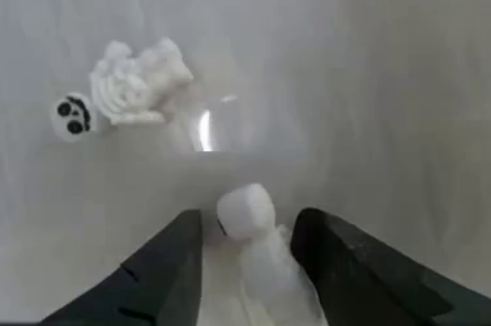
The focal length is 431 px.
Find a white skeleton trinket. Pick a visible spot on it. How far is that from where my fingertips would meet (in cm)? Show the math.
Where the fingertips would meet: at (267, 238), depth ≈ 10.9 cm
White skeleton trinket: at (261, 252), depth ≈ 10.0 cm
Ahead = object depth − fingertip depth = 10.0 − 10.9 = -0.9 cm
Right of the fingertips ≈ -0.2 cm
Down from the fingertips ≈ 0.2 cm
Distance = √(ahead² + right² + down²) = √((-0.9)² + (-0.2)² + 0.2²) = 0.9 cm
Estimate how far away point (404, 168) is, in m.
0.10
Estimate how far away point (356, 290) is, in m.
0.08
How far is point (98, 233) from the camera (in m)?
0.11
